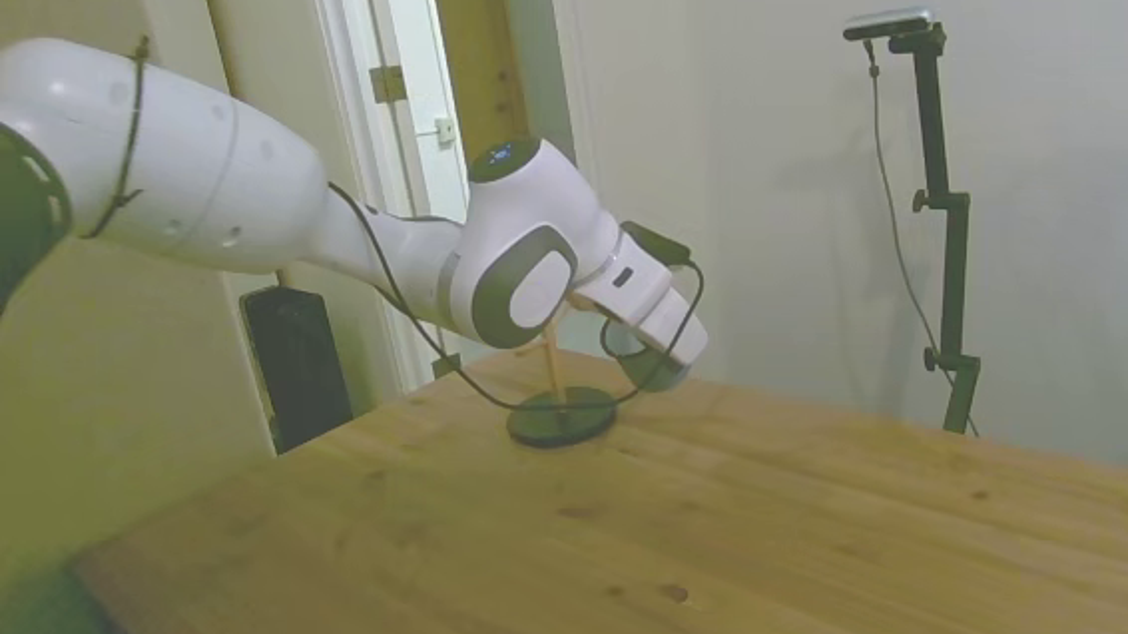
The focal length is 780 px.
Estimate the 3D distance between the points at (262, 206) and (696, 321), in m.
0.399
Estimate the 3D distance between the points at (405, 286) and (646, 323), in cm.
22.2
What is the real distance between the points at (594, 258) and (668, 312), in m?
0.085
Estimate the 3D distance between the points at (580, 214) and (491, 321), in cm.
12.5
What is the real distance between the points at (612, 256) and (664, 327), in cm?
8.2
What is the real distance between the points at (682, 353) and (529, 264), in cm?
18.6
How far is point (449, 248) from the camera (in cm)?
68.7
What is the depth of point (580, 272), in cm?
72.2
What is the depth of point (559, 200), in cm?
67.4
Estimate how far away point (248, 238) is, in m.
0.492
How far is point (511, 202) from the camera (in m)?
0.653
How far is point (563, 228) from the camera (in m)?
0.685
